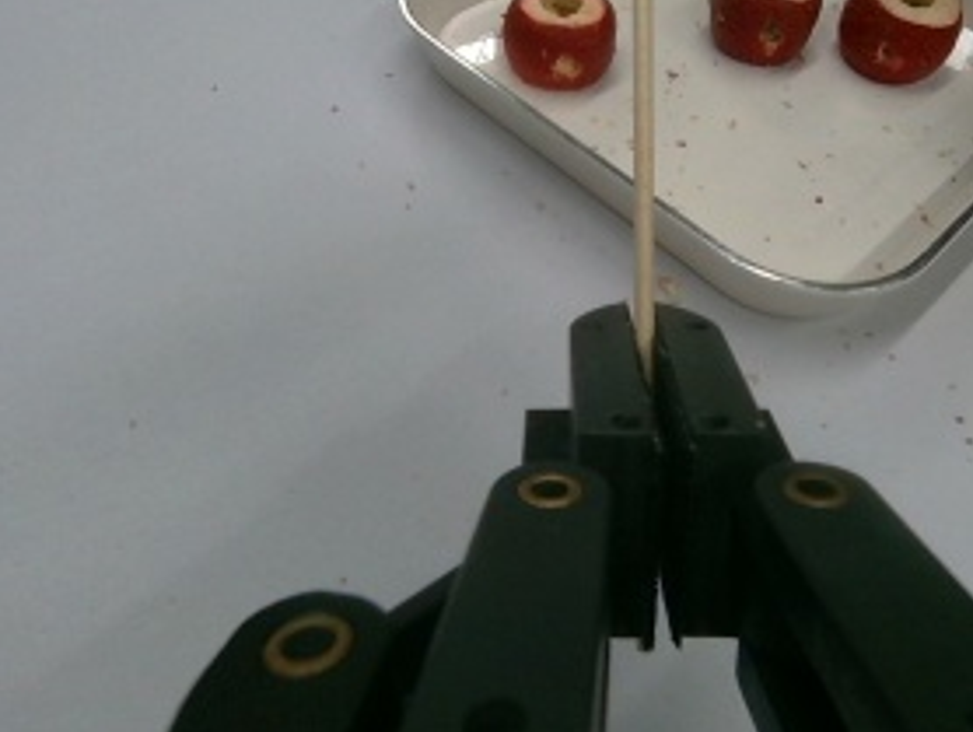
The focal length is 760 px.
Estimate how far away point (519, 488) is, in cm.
7.0
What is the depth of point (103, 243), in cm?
16.3
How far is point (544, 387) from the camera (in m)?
0.15
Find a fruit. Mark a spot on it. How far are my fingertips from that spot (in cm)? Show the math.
Where the fingertips would meet: pixel (629, 369), depth ≈ 11.2 cm
Fruit: pixel (558, 33), depth ≈ 18.4 cm
Ahead = object depth - fingertip depth = 18.4 - 11.2 = 7.2 cm
Right of the fingertips ≈ -1.0 cm
Down from the fingertips ≈ -7.7 cm
Distance = √(ahead² + right² + down²) = √(7.2² + (-1.0)² + (-7.7)²) = 10.6 cm
